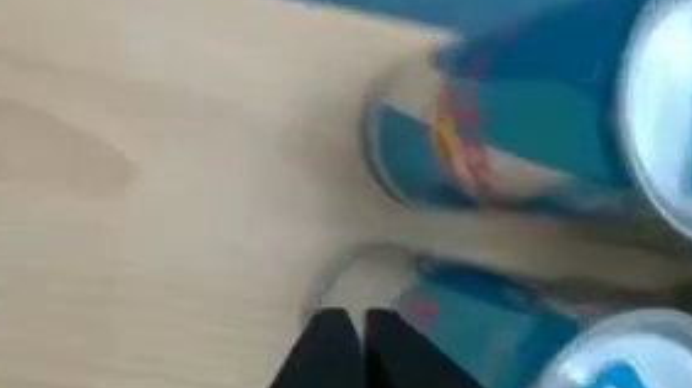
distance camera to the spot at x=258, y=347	10 in.
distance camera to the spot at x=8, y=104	9 in.
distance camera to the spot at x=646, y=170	5 in.
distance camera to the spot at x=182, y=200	10 in.
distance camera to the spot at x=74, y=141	9 in.
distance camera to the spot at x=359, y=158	10 in.
